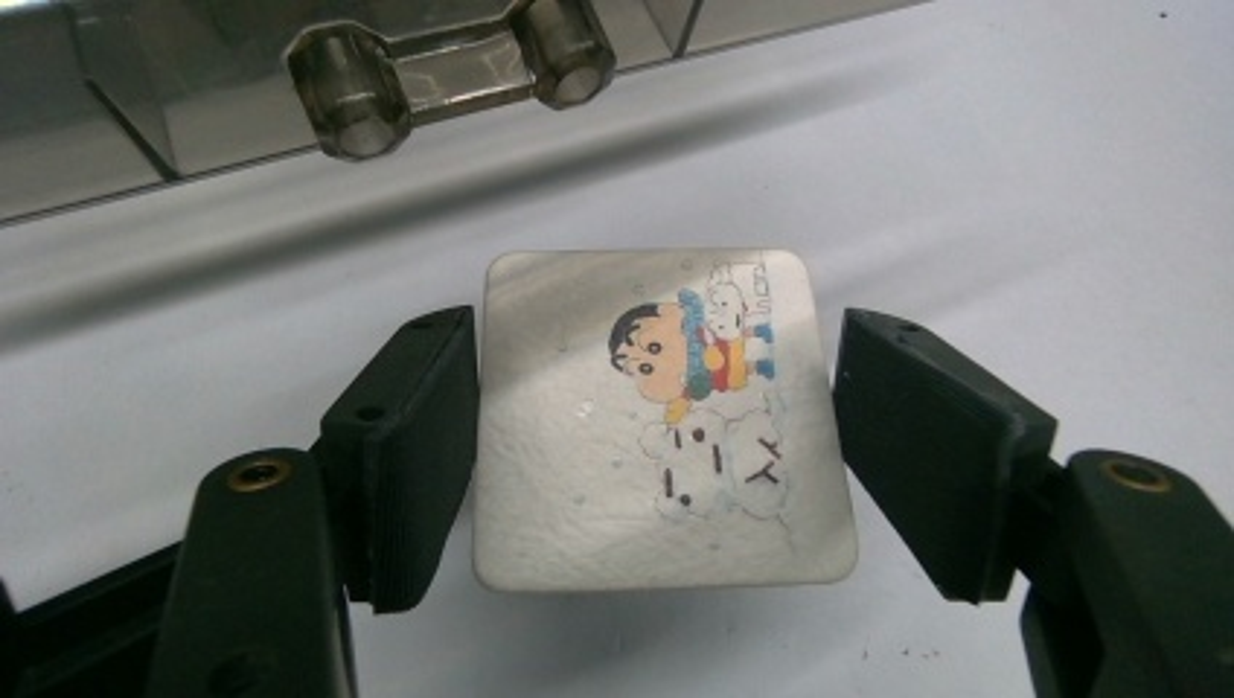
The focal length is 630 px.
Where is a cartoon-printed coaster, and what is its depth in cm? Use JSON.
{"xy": [662, 466], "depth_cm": 8.8}
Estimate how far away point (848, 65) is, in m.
0.190
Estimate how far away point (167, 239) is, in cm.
14.3
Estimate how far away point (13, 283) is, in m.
0.135
